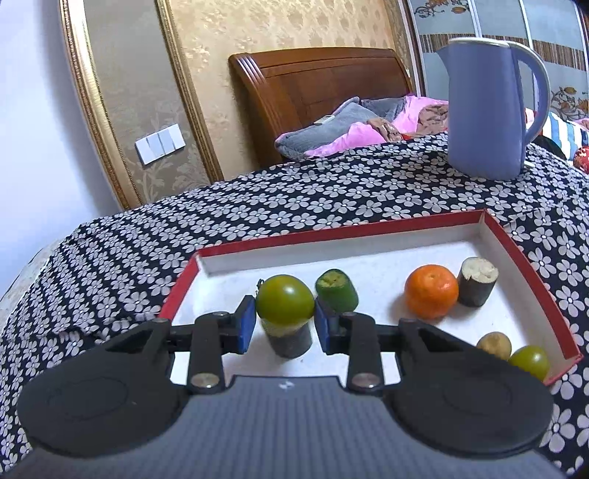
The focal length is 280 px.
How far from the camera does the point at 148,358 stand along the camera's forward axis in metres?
0.066

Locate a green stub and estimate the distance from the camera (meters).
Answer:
[337,295], 0.208 meters

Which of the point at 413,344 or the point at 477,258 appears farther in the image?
the point at 477,258

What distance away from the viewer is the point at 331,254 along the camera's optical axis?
10.60 inches

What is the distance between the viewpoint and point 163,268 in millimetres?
343

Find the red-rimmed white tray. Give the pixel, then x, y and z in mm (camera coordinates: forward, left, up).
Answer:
(504, 270), at (193, -203, -33)

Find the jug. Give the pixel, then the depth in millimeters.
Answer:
(486, 107), 302 millimeters

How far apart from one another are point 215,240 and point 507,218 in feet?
1.276

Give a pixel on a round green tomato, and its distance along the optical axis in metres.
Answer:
(284, 304), 0.135 metres

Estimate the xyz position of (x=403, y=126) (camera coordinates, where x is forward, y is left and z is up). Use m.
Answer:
(1.167, -0.569, 0.521)

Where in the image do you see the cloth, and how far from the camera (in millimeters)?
[147,265], 356 millimeters

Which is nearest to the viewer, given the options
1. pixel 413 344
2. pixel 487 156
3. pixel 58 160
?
pixel 413 344

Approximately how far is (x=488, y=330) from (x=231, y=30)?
1.307 meters

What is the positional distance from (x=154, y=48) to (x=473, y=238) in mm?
1047

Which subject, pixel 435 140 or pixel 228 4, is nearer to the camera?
pixel 435 140

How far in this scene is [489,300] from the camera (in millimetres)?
182

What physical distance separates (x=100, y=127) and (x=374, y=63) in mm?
1773

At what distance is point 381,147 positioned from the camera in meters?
0.529

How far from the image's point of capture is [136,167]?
2.629ft

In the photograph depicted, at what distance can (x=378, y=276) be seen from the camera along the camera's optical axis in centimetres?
23.9

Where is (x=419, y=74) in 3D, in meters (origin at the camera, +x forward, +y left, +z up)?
(2.420, -1.490, 1.791)

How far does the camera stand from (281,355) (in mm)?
193
